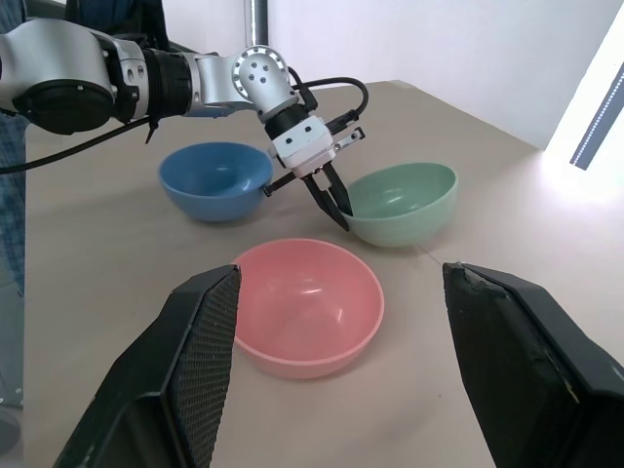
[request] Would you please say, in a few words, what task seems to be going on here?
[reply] Robot arms handling bowls
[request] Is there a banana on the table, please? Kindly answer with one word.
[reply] No
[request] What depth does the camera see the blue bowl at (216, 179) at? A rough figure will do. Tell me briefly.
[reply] About 0.49 m from the camera.
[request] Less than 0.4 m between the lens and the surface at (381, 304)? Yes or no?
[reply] Yes
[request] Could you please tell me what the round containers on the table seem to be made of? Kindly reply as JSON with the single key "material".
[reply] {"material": "plastic"}
